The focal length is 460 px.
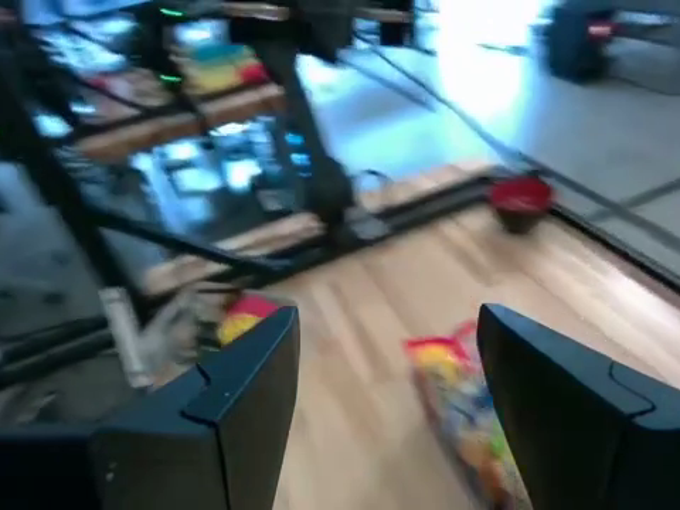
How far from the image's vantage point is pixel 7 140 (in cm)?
54.6

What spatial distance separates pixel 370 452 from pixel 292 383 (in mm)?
475

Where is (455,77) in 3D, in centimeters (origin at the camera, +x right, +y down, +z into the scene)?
(96.6, -148.3, 379.9)

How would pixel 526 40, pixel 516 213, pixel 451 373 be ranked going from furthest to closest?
1. pixel 526 40
2. pixel 516 213
3. pixel 451 373

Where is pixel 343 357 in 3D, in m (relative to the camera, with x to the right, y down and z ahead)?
(0.005, 0.141, 0.636)

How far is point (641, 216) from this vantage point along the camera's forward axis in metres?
2.121

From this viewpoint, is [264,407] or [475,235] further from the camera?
[475,235]

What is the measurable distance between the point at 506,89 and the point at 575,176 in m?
1.356

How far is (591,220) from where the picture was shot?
0.755 meters

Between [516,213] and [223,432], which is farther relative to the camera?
[516,213]

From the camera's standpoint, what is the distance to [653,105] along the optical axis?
2902 mm

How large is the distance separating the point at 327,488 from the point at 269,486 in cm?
46.9

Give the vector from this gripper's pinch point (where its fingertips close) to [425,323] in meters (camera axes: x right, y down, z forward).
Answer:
(0.109, 0.080, 0.548)

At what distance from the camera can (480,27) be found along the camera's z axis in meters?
3.722

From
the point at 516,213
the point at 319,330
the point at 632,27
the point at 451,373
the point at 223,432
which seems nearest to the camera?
the point at 223,432

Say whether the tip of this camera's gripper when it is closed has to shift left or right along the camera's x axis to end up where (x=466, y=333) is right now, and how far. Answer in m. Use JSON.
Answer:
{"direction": "right", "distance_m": 0.129}

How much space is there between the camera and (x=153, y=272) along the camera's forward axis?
2.743 ft

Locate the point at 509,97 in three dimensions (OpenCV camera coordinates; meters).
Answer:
(1.265, -1.177, 3.379)

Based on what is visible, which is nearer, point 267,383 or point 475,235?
point 267,383

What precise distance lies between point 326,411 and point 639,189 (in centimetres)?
233.8

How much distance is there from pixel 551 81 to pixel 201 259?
3.512 metres

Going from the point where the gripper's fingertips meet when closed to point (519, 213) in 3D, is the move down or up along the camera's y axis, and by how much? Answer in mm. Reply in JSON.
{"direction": "up", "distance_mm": 87}

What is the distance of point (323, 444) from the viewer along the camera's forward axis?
543mm

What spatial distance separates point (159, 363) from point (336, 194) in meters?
0.370

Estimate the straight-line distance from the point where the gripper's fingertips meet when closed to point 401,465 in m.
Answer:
0.456

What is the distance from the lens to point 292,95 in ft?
2.383

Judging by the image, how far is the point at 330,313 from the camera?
0.705 meters
